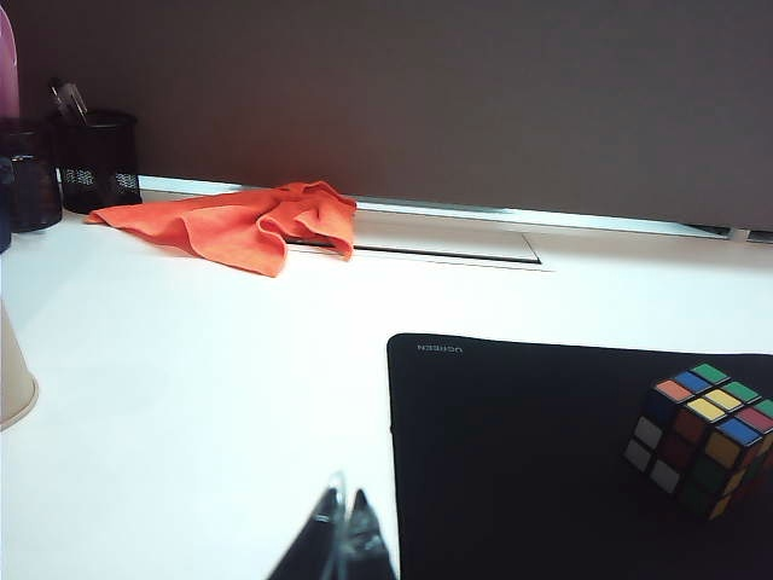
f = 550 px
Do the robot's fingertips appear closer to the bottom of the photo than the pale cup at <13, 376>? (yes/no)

Yes.

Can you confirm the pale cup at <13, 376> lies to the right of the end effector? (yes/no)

No

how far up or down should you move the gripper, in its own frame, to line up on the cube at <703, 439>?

Move 13.3 cm down.

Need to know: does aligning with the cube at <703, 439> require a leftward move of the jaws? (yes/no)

No

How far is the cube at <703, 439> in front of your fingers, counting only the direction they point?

Around 15.7 cm to go.

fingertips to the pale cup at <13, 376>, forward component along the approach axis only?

I'd say 18.3 cm.

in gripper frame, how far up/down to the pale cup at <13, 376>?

It's 11.4 cm down.

